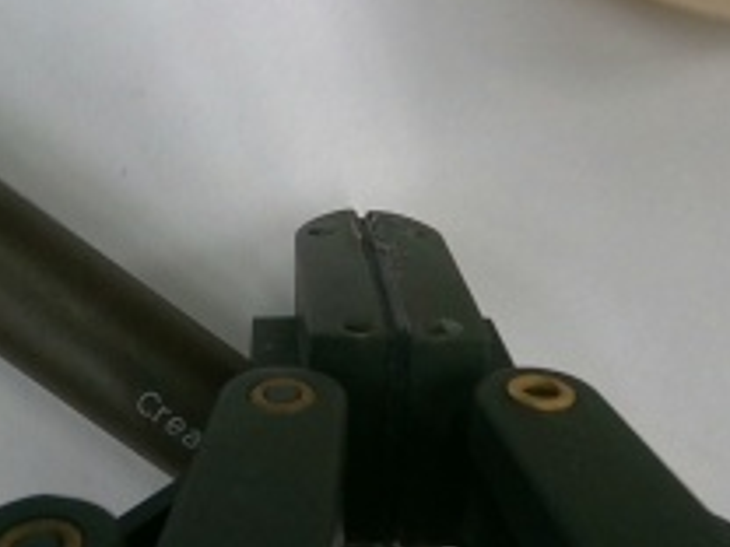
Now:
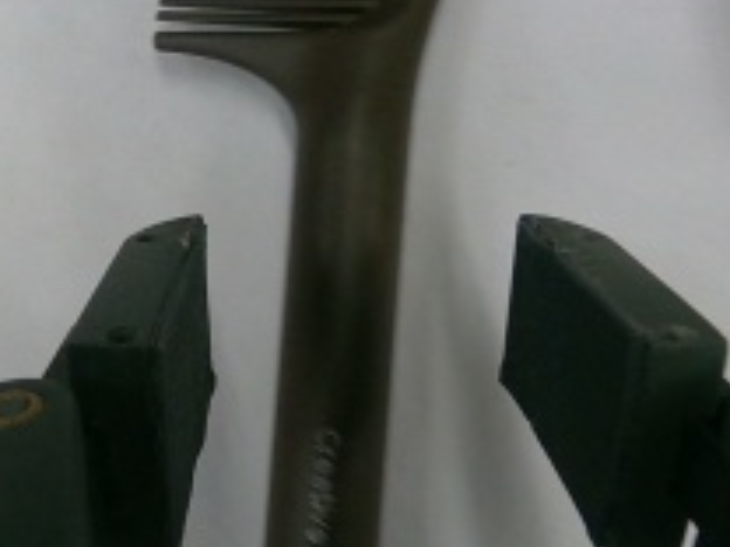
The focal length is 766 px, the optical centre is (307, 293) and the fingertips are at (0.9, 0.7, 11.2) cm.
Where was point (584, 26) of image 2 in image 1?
[203, 7]
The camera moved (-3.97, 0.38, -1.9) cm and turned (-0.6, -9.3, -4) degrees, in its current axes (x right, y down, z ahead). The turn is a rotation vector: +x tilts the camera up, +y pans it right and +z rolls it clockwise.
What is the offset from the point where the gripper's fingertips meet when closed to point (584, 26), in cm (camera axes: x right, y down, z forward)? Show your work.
In image 1: (203, 7)
Lens distortion: small
With the camera's turn undone = (203, 7) rotated by (0.6, 9.3, 4) degrees = (348, -2)
Disparity in x = 348 - 584 = -236 px
Pixels from centre = 348 - 307 = 41 px
Depth = (focal length · move right - pixels from centre · move ahead) / disparity = (766 · (-3.97) - 41 · (-1.9)) / (-236) = (-3041.02 - (-77.9)) / (-236) = -2963.12 / (-236) = 12.6 cm
Right of the camera = (x - centre x) · depth / focal length = (584 - 307) · 12.6 / 766 = 4.6 cm
Down from the camera = (y - centre y) · depth / focal length = (26 - 293) · 12.6 / 766 = -4.4 cm
From the fingertips = (right, down, depth) - fingertips = (4.6, -4.4, 12.6) - (0.9, 0.7, 11.2) = (3.7, -5.1, 1.4) cm
Between the fingers? no
